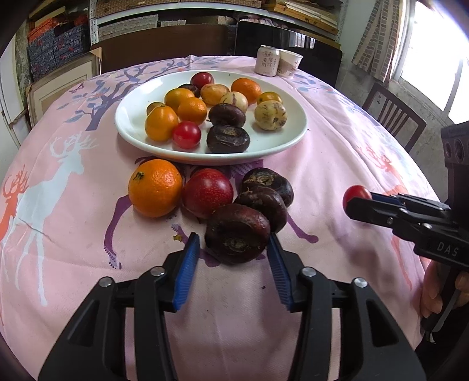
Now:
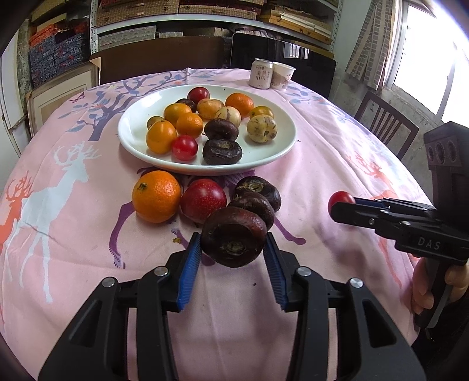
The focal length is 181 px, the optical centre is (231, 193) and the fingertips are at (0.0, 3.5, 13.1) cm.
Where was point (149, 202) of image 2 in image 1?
[146, 194]
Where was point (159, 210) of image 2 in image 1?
[158, 203]
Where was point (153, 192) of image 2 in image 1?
[151, 182]
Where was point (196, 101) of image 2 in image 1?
[199, 87]
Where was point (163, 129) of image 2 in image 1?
[163, 115]
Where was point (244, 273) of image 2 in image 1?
[248, 270]
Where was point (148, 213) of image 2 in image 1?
[145, 207]
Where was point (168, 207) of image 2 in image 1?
[167, 200]
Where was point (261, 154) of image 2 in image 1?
[270, 142]
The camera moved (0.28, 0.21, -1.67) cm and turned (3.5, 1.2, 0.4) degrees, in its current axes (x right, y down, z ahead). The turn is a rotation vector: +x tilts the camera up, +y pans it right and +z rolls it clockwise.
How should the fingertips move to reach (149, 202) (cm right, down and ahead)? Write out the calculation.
Same point in image 1: (146, 194)
Lens distortion: small
Without the rotation = (146, 194) rotated by (-3.5, -1.2, -0.4) degrees = (141, 206)
Parallax in x = 141 - 149 = -8 px, too small to triangulate
Depth: about 12.9 cm
Right of the camera: about -6.4 cm
Down from the camera: about 0.7 cm
Offset = (right, down, depth) - fingertips = (-6.4, 0.7, 12.9) - (0.0, 3.5, 13.1) = (-6.4, -2.8, -0.2) cm
Would the fingertips close on that exact spot? no
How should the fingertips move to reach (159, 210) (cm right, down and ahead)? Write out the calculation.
Same point in image 1: (158, 203)
Lens distortion: small
Without the rotation = (158, 203) rotated by (-3.5, -1.2, -0.4) degrees = (153, 215)
Parallax in x = 153 - 159 = -6 px, too small to triangulate
Depth: about 13.3 cm
Right of the camera: about -5.6 cm
Down from the camera: about 1.4 cm
Offset = (right, down, depth) - fingertips = (-5.6, 1.4, 13.3) - (0.0, 3.5, 13.1) = (-5.6, -2.1, 0.2) cm
Would the fingertips close on that exact spot? no
